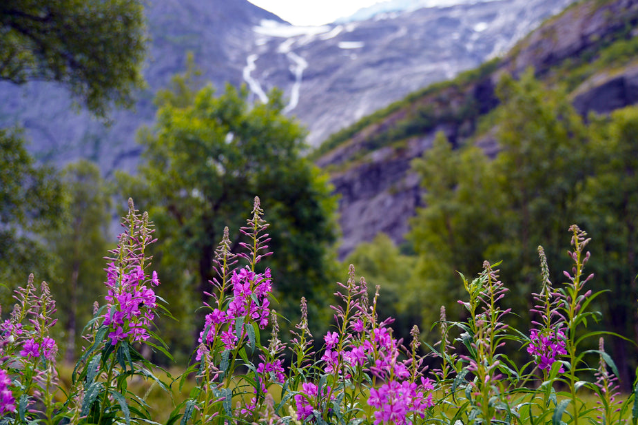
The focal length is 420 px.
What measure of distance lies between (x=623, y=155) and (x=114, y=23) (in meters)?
25.2

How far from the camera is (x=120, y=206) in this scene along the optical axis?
2608 centimetres

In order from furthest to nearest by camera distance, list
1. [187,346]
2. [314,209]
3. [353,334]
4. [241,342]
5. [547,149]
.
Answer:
[187,346] > [547,149] > [314,209] > [353,334] > [241,342]

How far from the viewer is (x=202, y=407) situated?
6.91 feet

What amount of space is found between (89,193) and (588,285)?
36994 millimetres

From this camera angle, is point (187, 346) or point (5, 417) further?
point (187, 346)

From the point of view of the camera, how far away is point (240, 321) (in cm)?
202

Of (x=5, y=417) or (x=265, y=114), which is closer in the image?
(x=5, y=417)

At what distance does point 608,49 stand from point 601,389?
65.8m

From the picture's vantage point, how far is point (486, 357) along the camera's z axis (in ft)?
6.56

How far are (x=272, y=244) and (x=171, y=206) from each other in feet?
20.1

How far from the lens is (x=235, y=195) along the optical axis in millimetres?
17635

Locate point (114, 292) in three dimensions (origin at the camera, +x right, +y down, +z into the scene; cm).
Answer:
(-100, 39, 209)

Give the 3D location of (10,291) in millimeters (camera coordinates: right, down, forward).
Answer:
(-7583, 1951, 10556)

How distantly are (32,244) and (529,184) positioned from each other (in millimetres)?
22160

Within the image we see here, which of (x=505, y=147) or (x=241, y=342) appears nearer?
(x=241, y=342)

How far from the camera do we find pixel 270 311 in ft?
7.21

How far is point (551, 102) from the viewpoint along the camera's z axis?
23.5 m

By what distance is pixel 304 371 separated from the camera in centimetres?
238

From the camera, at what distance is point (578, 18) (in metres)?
64.7

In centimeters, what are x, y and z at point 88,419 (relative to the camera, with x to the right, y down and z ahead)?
(-114, 102, 211)

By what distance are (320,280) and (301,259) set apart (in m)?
1.37

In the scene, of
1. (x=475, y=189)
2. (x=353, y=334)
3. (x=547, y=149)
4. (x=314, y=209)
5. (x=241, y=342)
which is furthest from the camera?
(x=475, y=189)
